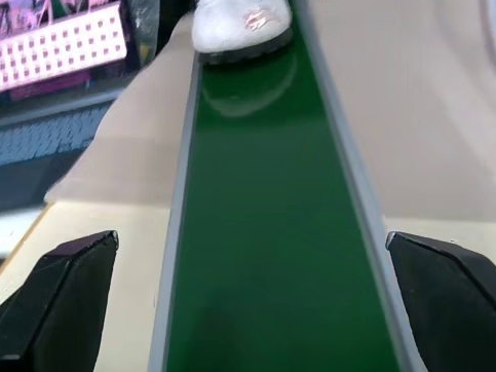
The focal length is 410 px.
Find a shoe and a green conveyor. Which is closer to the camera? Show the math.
Shoe: pixel (242, 16), depth ≈ 27.9 cm
Green conveyor: pixel (280, 352), depth ≈ 13.2 cm
Depths: 13.2 < 27.9
Closer: green conveyor
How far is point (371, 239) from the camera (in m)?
0.157
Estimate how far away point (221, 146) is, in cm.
23.1
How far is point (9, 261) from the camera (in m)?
0.311
